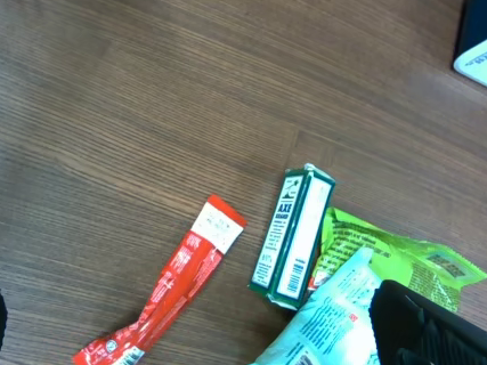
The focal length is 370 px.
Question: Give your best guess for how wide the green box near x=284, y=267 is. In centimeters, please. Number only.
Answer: 3.7

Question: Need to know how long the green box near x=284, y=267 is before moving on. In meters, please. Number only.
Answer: 0.096

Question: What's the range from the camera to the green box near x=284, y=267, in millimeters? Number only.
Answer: 249

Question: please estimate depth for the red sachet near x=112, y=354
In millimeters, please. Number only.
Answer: 236

